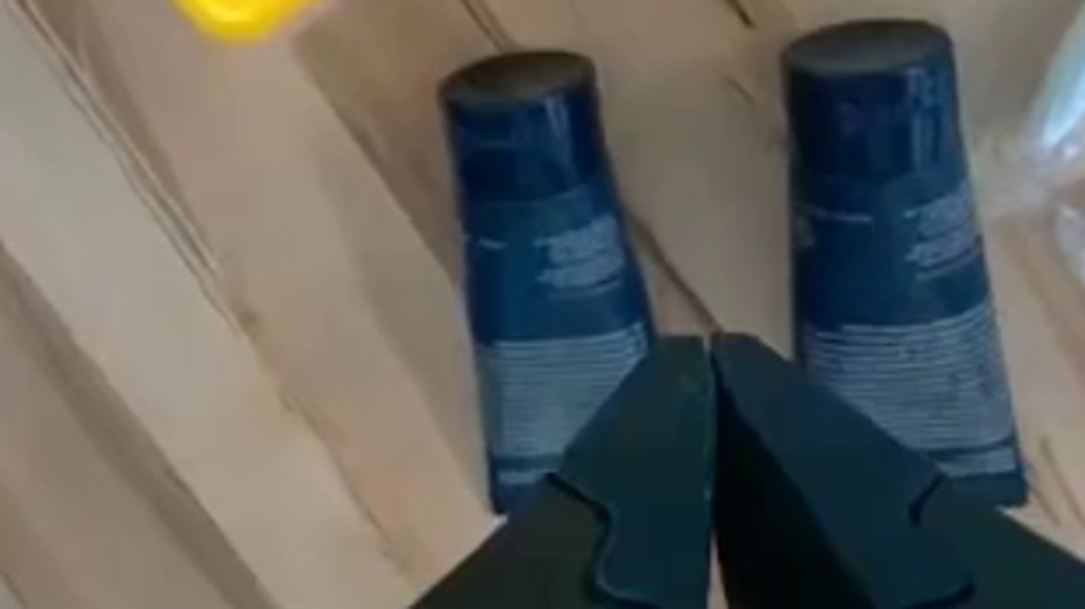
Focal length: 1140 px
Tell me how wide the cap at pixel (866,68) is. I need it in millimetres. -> 28
